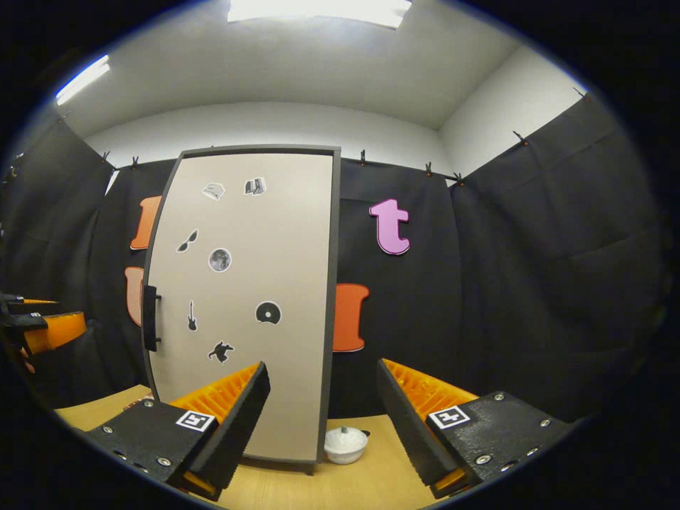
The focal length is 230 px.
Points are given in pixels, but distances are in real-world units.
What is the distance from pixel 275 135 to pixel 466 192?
57.46 inches

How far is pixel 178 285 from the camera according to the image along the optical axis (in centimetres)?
29.5

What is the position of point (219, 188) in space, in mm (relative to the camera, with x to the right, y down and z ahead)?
(-208, -134, 340)

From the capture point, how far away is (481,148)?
1.485 metres

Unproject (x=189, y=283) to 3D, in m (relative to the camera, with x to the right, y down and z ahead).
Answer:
(-0.238, 0.051, 0.300)

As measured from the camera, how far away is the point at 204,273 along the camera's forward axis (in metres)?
0.308

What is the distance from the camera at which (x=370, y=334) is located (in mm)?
867

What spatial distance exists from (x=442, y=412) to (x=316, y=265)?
0.971 feet

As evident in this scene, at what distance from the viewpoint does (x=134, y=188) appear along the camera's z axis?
2.390ft

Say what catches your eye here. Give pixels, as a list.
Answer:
- white lidded bowl [346, 445]

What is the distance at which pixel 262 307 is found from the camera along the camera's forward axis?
317 millimetres

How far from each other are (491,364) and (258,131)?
2190 millimetres

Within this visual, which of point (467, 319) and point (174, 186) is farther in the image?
point (467, 319)

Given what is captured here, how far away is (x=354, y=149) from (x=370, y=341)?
1595mm

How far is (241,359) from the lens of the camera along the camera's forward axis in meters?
0.291

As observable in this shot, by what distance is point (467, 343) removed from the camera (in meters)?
0.788

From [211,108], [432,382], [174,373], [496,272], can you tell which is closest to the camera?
[432,382]

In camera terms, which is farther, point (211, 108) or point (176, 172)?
point (211, 108)
